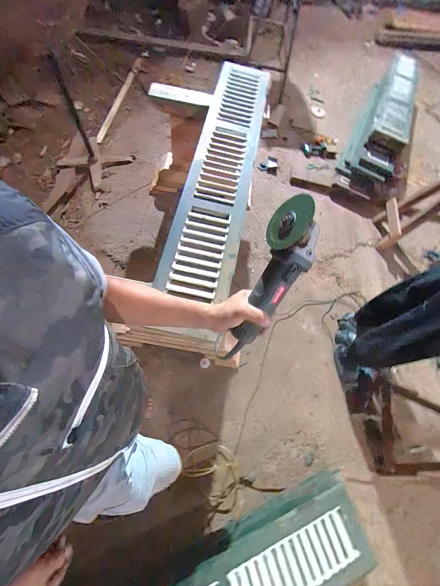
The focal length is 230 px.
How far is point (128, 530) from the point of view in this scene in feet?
3.663

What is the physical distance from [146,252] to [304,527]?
1629mm

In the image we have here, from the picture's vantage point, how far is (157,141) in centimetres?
212.0

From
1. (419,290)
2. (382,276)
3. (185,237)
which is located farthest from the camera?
(382,276)

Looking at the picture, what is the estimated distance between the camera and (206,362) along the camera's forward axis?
1.334 m

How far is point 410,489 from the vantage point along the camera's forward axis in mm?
1221

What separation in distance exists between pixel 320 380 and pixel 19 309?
153.8 cm

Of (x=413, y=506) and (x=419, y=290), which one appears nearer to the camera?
(x=419, y=290)

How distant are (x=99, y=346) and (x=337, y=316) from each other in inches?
64.24

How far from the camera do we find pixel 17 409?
0.146 metres

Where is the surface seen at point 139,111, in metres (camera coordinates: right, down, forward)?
(-0.717, -1.628, 2.026)

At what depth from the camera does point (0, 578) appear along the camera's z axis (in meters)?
0.191

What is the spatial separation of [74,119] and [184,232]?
1.469m

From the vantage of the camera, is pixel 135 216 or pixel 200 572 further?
pixel 135 216

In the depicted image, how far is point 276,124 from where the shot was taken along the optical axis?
217.8 centimetres

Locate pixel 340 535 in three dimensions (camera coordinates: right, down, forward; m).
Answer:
(0.500, 1.012, 1.007)

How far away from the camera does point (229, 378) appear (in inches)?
54.55

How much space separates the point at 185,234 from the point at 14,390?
0.809 metres

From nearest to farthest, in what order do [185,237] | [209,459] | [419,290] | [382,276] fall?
[185,237]
[419,290]
[209,459]
[382,276]

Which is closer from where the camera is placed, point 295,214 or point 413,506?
point 295,214

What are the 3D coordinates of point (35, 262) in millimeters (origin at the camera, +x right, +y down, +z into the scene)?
(-145, -25, 180)

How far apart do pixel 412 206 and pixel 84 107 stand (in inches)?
96.67

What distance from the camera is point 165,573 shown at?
0.950 m
